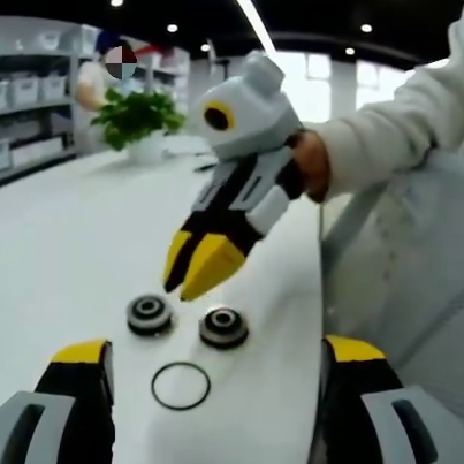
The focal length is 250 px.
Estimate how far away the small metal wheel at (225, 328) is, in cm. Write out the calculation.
Real size ≈ 4.0 cm
Edges: (199, 328), (248, 328)
Size in pixels = 248 − 199 = 49 px
Depth = focal length × real size / size in pixels = 250 × 4.0 / 49 = 20.4 cm
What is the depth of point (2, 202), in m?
0.587
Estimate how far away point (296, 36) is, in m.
3.259
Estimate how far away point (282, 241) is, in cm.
35.5
